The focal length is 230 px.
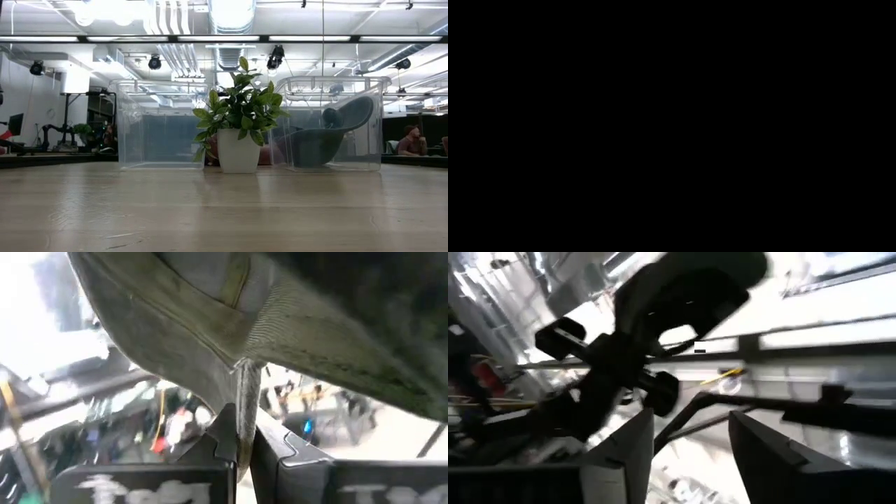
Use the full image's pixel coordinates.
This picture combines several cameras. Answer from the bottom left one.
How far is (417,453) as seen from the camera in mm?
2317

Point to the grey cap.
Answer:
[294, 329]

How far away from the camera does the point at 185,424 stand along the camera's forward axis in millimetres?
4270

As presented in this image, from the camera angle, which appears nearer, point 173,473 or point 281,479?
point 173,473

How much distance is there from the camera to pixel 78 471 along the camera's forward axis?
0.112 feet

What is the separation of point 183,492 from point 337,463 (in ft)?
0.080

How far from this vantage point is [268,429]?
7.7 centimetres

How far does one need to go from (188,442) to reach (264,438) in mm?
4316

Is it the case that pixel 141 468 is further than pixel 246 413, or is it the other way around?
pixel 246 413

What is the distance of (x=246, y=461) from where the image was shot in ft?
0.287

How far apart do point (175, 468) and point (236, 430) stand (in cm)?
4.4

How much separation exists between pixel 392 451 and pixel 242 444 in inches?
124.69

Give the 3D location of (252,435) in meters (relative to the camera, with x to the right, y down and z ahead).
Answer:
(0.011, 0.021, 0.081)

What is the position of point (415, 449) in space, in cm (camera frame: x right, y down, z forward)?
(204.9, 77.4, 238.5)

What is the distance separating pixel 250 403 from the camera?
8.1cm

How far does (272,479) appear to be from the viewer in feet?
0.210

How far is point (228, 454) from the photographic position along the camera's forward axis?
2.44 inches

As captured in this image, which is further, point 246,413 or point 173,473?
point 246,413
